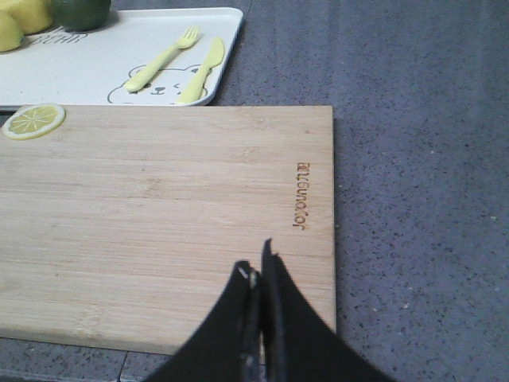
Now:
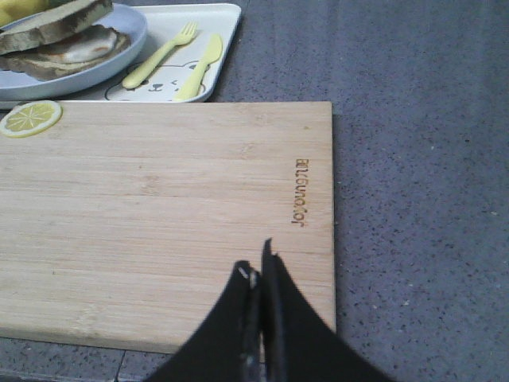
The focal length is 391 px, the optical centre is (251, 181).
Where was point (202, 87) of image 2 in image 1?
[204, 90]
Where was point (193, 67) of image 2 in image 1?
[195, 70]
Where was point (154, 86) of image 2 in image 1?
[157, 89]
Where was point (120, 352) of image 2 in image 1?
[122, 354]
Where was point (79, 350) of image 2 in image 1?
[81, 351]
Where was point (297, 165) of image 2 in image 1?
[299, 168]
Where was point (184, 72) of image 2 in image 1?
[187, 75]
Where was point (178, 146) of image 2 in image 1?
[180, 149]
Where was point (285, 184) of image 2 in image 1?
[286, 187]
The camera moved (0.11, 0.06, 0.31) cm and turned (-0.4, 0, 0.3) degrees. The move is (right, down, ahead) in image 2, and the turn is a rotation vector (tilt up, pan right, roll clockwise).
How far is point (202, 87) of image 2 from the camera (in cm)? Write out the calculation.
In image 1: (204, 90)
Lens distortion: small
With the camera's turn undone = (204, 90) rotated by (0.4, 0, -0.3) degrees = (203, 87)
Shift in x = 203 - 202 = 1 px, too small to triangulate
Depth by eye ≈ 43.2 cm
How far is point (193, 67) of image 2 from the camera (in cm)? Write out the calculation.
In image 1: (195, 70)
Lens distortion: small
With the camera's turn undone = (195, 70) rotated by (0.4, 0, -0.3) degrees = (194, 67)
Shift in x = 194 - 193 = 1 px, too small to triangulate
Depth by eye ≈ 47.3 cm
